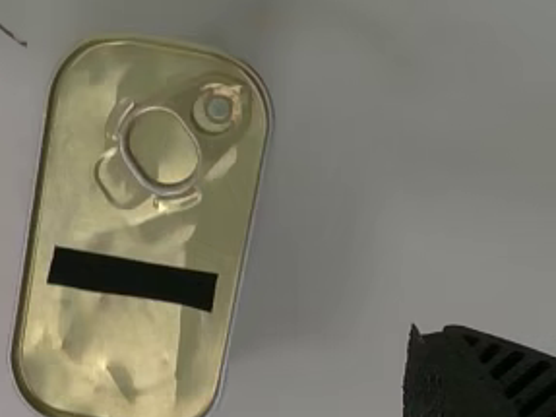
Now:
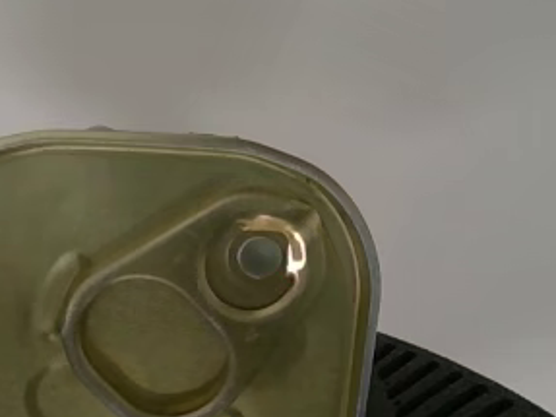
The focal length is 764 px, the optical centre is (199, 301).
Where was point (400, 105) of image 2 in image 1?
out of view
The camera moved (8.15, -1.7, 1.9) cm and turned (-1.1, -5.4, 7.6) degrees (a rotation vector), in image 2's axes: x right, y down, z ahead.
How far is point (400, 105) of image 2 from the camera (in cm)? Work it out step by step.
In image 1: out of view, so can't triangulate
Estimated depth ≈ 20.2 cm
